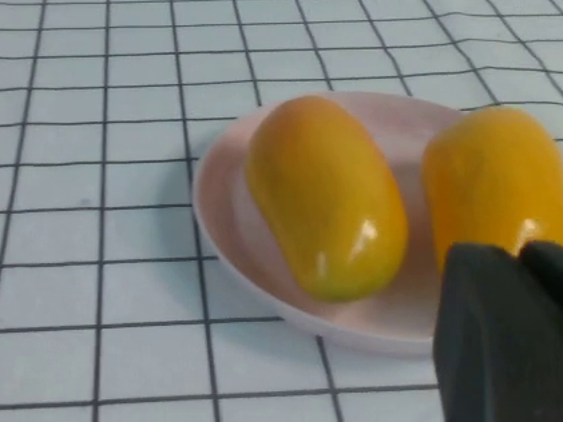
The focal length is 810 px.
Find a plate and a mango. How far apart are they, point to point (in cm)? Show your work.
Plate: at (389, 322), depth ≈ 35.2 cm
Mango: at (321, 184), depth ≈ 35.5 cm
Difference in the image plane ≈ 6.6 cm
Depth difference = 35.5 - 35.2 = 0.3 cm
Total distance = sqrt(difference in the image plane^2 + depth difference^2) = sqrt(6.6^2 + 0.3^2) = 6.6 cm
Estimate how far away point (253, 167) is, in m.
0.386
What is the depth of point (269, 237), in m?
0.393
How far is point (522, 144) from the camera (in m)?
0.364
